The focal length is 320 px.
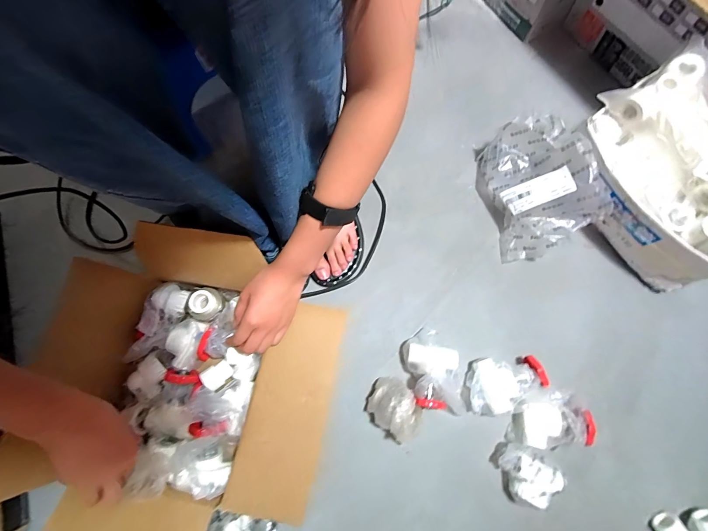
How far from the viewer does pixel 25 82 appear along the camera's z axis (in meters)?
0.147

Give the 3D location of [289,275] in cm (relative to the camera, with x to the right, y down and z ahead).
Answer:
(-8.1, 1.3, 40.2)

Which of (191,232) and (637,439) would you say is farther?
(637,439)

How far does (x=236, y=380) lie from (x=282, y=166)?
32.1 cm

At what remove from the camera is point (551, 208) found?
1.548 ft

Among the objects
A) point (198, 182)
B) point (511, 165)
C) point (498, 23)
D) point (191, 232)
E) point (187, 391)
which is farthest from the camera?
point (498, 23)

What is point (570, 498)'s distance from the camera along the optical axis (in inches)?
17.30

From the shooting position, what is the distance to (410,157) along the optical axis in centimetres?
58.9

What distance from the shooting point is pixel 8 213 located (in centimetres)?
57.1

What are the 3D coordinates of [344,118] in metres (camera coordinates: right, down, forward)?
(-0.009, -0.142, 0.311)

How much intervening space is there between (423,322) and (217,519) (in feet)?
1.231

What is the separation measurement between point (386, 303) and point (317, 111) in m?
0.317

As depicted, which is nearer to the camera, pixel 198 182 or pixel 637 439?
pixel 198 182

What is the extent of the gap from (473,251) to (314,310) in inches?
11.11

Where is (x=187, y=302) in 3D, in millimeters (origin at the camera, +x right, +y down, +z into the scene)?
(-246, 54, 477)

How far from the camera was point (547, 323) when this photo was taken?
20.14 inches

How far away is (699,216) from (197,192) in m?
0.607

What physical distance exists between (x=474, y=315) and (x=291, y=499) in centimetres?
35.5

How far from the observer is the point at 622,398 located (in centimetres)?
47.5

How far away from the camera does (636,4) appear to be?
0.527 m

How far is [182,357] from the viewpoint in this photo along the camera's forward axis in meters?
0.465

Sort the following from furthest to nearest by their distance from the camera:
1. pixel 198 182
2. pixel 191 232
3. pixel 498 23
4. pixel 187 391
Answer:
pixel 498 23 → pixel 187 391 → pixel 191 232 → pixel 198 182

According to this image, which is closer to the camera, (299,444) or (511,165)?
(299,444)
